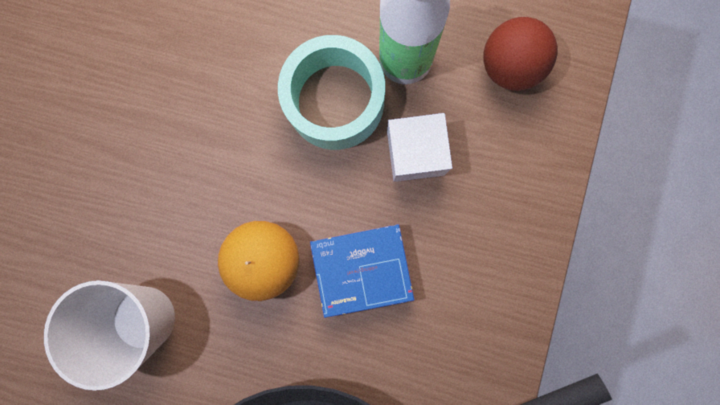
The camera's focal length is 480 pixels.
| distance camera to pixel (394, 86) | 48.7 cm |
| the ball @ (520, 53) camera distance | 42.1 cm |
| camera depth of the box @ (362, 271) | 44.6 cm |
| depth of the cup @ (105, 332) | 46.0 cm |
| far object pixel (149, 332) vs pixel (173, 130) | pixel (173, 130) |
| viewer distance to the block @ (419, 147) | 43.0 cm |
